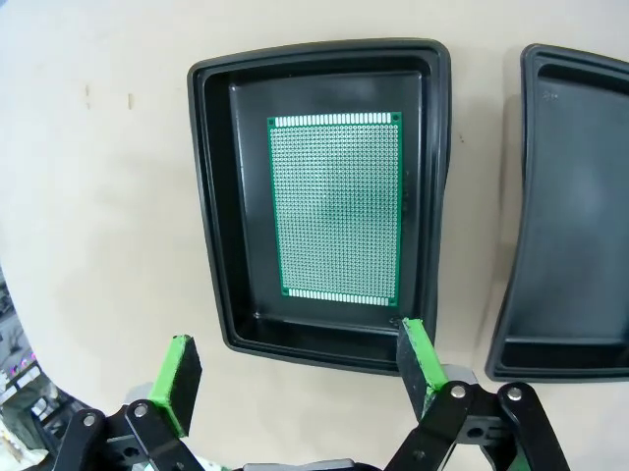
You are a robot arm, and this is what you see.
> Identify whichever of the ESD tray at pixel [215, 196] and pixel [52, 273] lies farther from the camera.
pixel [52, 273]
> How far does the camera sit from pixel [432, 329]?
19.2 cm
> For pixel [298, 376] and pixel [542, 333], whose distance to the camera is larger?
pixel [298, 376]
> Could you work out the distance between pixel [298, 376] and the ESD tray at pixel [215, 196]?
15.5 cm
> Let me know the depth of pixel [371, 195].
20.2 cm
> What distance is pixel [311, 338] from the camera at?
23.5 cm
